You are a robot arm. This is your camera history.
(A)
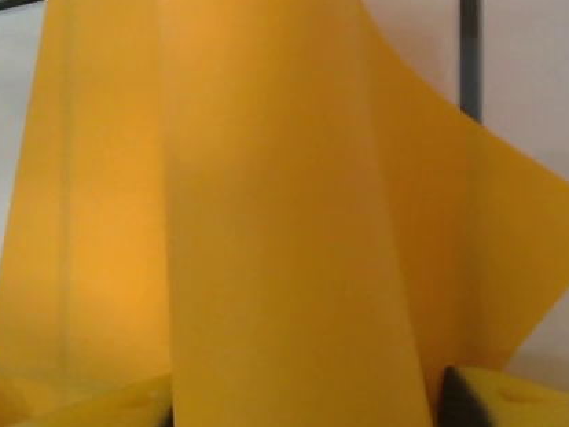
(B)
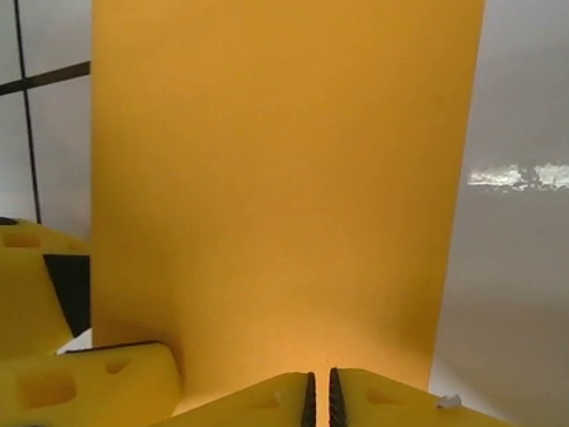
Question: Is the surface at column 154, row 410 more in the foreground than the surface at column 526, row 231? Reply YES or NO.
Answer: NO

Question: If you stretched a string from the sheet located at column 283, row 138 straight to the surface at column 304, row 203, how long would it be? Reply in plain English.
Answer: Close to 1.4 cm.

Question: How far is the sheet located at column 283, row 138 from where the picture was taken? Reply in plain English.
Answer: 10.9 cm or so.

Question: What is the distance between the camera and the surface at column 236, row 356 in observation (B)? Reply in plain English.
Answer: Maybe 12.5 cm.

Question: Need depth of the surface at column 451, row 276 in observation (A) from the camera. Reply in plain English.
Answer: 9.3 cm.

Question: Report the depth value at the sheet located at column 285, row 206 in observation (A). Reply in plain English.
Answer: Somewhere near 7.0 cm.

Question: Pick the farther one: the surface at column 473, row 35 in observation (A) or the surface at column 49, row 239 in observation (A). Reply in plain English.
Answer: That would be the surface at column 49, row 239 in observation (A).

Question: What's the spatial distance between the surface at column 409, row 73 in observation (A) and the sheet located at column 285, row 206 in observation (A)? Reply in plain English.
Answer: About 4.2 cm apart.

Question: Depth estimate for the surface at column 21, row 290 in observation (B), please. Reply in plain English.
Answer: Around 15.1 cm.

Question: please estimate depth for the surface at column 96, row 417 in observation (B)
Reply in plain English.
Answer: Roughly 10.0 cm from the viewpoint.

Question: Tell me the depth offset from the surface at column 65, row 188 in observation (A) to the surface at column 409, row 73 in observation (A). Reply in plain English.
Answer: Depth difference is -4.3 cm.

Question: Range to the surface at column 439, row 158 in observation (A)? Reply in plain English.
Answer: Its depth is about 9.3 cm.

